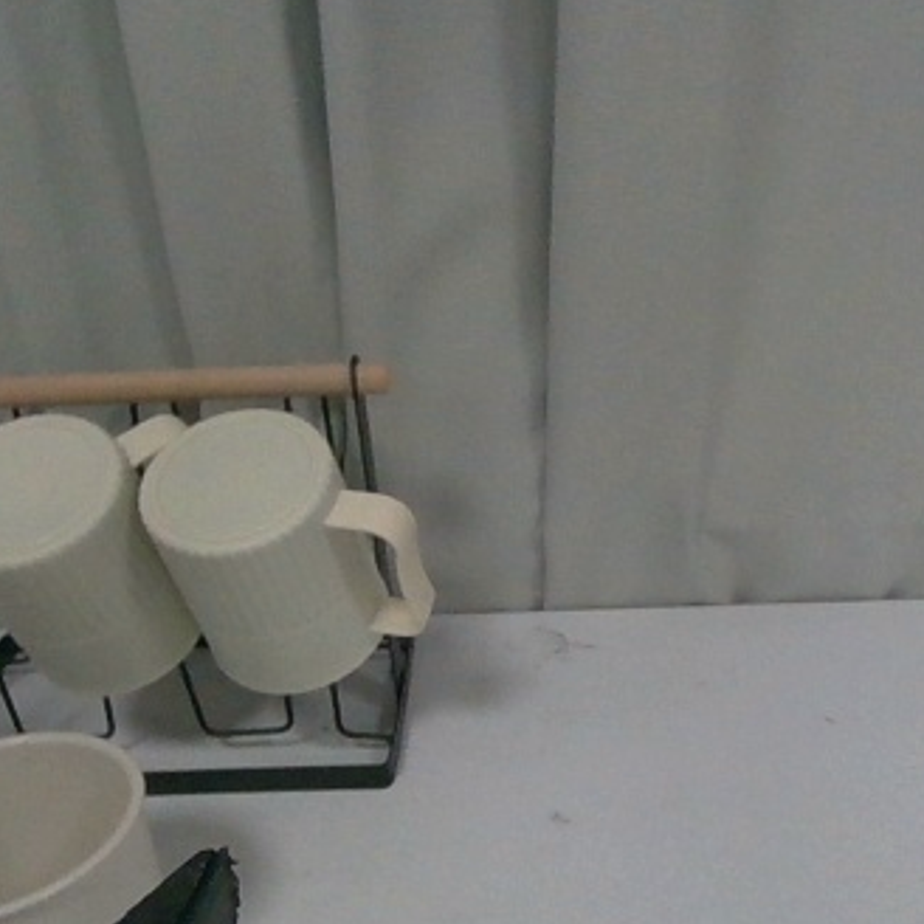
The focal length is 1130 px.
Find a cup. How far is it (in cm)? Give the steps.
Position in the image: (32, 505)
Edges: (33, 419), (83, 687)
Size in pixels = √((83 − 33)² + (687 − 419)²) = 273 px
Real size ≈ 11.0 cm
Depth = focal length × real size ÷ size in pixels = 1130 × 11.0 ÷ 273 = 45.5 cm
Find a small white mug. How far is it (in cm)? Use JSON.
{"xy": [7, 852], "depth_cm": 41.4}
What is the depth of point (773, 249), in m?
0.496
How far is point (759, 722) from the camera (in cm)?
54.1
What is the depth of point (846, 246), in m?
0.498
